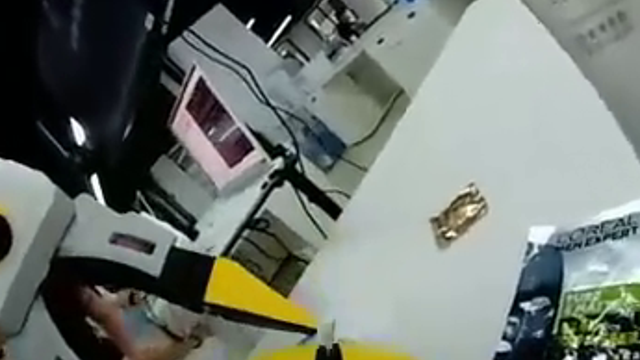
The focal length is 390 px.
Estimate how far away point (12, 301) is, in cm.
12.8
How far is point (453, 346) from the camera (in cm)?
26.0
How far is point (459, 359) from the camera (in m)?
0.246
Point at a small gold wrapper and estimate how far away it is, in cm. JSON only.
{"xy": [459, 214], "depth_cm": 38.4}
